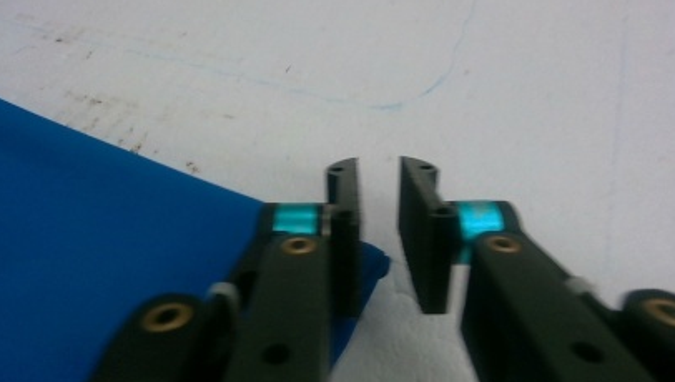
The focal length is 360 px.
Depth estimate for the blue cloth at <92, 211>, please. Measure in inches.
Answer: 5.3 in
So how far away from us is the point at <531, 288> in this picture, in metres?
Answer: 0.060 m
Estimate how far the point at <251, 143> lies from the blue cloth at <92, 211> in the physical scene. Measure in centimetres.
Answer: 6.6 cm
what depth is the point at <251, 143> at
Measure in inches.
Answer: 6.2 in
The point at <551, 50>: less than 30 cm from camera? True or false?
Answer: True
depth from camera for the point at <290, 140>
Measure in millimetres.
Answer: 156 mm
